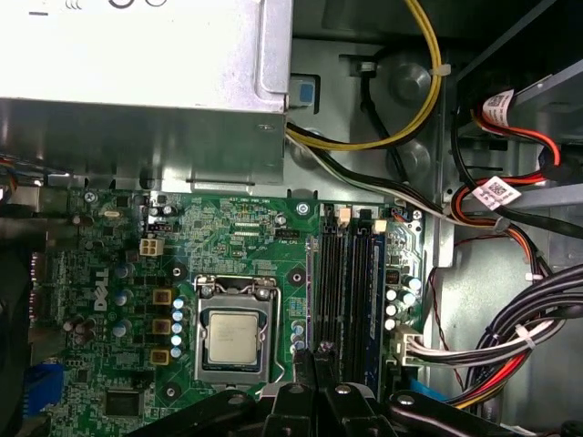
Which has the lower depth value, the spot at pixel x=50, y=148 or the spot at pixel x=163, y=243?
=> spot at pixel x=50, y=148
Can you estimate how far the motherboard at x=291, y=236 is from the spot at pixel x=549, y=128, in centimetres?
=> 16.3
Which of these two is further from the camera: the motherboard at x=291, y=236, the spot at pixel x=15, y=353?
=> motherboard at x=291, y=236
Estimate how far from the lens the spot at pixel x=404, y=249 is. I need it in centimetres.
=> 23.0
